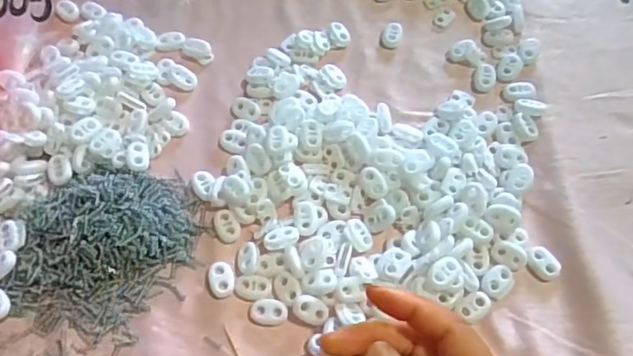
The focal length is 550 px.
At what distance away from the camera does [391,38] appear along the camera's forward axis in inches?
16.90

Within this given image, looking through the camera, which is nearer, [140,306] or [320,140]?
[140,306]

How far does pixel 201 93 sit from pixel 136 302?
159mm

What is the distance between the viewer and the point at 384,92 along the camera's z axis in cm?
41.1

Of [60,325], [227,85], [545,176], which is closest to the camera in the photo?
[60,325]

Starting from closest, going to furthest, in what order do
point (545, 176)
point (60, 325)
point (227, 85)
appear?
point (60, 325) < point (545, 176) < point (227, 85)

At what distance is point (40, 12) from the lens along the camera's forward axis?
0.448 meters

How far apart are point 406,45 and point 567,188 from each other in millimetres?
160

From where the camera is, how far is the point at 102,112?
0.390m

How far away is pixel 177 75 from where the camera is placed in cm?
41.1

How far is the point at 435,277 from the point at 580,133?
0.161 meters

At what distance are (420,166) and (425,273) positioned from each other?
0.073 m

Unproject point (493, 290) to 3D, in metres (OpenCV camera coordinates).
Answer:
(0.107, 0.069, 0.335)

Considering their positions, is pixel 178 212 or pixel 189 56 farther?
pixel 189 56

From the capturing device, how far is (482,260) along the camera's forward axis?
13.65 inches

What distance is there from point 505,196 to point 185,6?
0.953ft

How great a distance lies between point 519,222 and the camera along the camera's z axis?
354 millimetres

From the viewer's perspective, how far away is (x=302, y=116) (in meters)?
0.380

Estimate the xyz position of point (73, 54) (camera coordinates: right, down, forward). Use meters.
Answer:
(-0.183, -0.093, 0.417)

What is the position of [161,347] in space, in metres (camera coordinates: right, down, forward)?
(-0.092, 0.101, 0.328)

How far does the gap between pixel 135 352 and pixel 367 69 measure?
254mm

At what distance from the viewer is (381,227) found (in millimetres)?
355

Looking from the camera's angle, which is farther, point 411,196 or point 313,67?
point 313,67
